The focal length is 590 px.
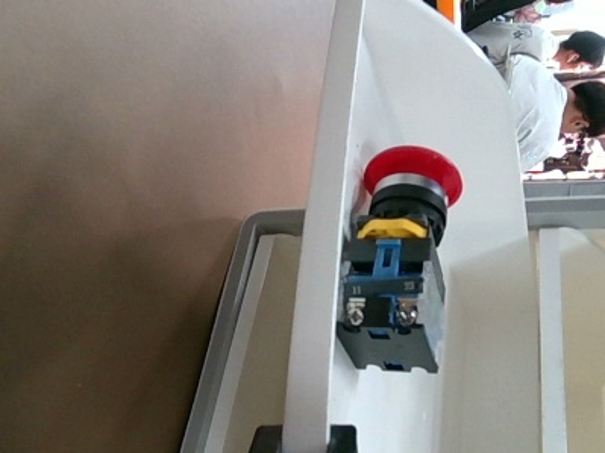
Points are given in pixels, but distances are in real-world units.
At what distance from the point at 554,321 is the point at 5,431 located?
283 mm

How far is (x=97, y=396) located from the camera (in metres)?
0.301

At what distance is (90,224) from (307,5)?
35.6 centimetres

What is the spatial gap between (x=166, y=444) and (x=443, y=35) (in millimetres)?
277

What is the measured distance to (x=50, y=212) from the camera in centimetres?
27.4

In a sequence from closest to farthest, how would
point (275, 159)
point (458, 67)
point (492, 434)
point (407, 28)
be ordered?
point (407, 28) < point (458, 67) < point (492, 434) < point (275, 159)

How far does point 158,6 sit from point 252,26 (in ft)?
0.401

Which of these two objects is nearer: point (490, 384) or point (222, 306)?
point (490, 384)

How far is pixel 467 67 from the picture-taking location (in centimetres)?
29.0

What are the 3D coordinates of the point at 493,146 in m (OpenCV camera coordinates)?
(0.107, -0.045, 0.323)

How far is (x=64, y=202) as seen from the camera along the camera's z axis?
281mm

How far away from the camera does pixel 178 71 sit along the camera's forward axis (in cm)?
36.7

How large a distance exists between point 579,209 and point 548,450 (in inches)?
5.85

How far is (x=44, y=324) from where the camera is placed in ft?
0.884

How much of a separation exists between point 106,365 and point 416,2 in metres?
0.233

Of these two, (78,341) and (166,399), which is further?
(166,399)

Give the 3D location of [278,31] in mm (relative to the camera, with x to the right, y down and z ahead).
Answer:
(-20, -166, 504)

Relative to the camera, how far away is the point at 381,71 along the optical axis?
0.268m

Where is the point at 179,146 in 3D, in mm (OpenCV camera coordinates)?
(-75, -49, 369)

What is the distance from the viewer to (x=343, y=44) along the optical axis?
0.709 feet

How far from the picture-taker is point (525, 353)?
334 millimetres

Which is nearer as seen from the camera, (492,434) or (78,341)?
(78,341)

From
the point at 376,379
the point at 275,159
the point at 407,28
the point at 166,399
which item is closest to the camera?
the point at 376,379
